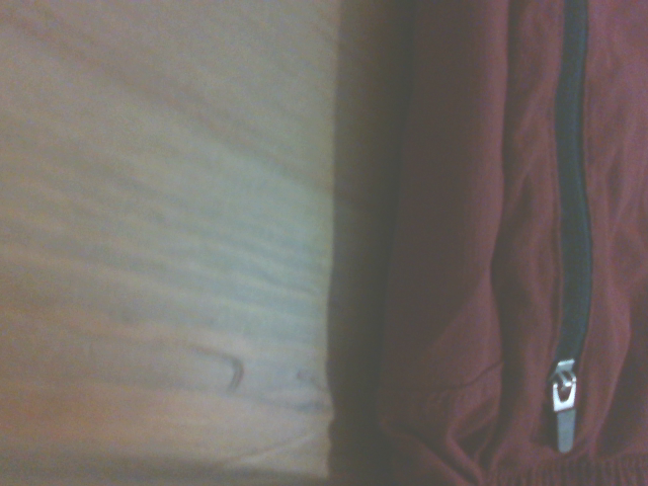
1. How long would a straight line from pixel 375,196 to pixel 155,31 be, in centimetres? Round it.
approximately 5 cm
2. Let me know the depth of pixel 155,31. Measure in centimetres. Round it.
approximately 9 cm
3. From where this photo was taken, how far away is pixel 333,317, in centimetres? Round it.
approximately 12 cm
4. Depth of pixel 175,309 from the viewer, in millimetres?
approximately 97 mm
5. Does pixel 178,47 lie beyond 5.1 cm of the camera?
yes
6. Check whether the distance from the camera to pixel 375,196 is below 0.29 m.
yes
